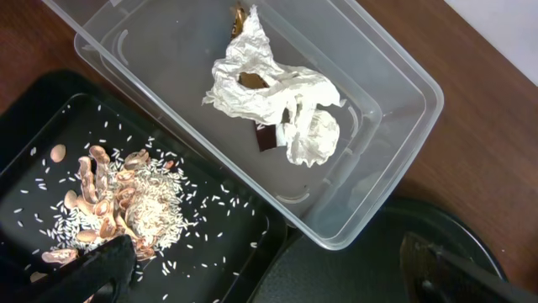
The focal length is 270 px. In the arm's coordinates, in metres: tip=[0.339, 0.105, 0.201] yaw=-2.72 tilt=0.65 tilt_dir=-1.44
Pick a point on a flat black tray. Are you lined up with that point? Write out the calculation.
Flat black tray: at (219, 227)
Going straight down, the gripper lands at: (228, 212)
Error right in the picture ≈ -0.008 m
Error up in the picture ≈ -0.016 m
Picture right, in the arm's axes = (cos(yaw), sin(yaw)) = (cos(-2.72), sin(-2.72)) = (-0.912, -0.409)
Picture up, in the arm's axes = (-sin(yaw), cos(yaw)) = (0.409, -0.912)
Move = error right × picture right + error up × picture up = -0.008 × (-0.912, -0.409) + (-0.016) × (0.409, -0.912) = (0.001, 0.018) m
New position = tip + move = (0.339, 0.105) + (0.001, 0.018) = (0.340, 0.123) m
Distance to move = √(0.001² + 0.018²) = 0.018 m
Lined up (within 0.02 m)? 0.018 < 0.02, so yes
